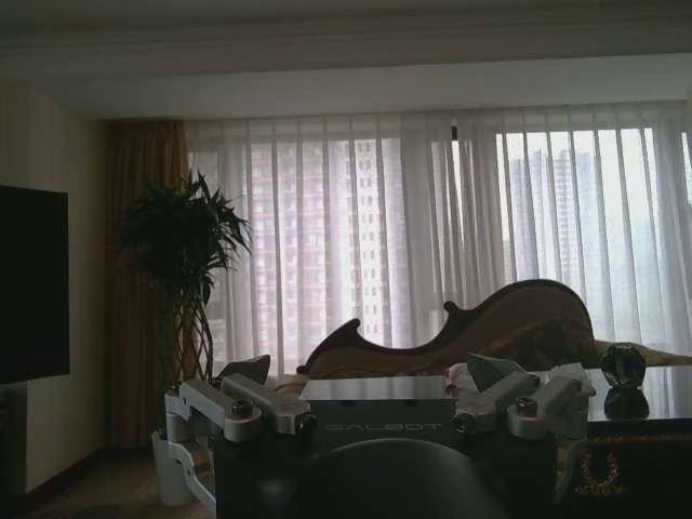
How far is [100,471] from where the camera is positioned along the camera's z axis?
8.584 ft

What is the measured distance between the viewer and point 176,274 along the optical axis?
2295 mm

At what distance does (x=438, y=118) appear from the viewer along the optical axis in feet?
10.258

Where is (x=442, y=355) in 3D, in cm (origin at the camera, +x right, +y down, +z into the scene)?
(53.7, 51.2, 239.7)

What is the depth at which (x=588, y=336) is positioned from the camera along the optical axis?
2.148 metres

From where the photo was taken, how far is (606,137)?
3119mm

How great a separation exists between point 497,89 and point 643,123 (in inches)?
52.92

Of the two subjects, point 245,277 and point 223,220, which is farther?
point 245,277

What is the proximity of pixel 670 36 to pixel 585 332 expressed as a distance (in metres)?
1.627

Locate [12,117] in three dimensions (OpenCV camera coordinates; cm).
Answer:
(-177.0, -77.8, 223.0)

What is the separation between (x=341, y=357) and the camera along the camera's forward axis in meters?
2.407

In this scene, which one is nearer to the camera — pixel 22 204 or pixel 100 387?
pixel 22 204

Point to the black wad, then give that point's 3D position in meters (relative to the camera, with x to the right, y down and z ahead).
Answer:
(625, 367), at (0.660, 0.244, 0.999)

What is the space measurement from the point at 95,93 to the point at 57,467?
217.2 cm

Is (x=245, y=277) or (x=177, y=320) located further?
(x=245, y=277)

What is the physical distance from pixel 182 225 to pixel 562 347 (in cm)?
207.8

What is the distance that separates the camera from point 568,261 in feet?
10.122

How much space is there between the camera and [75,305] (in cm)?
259.3
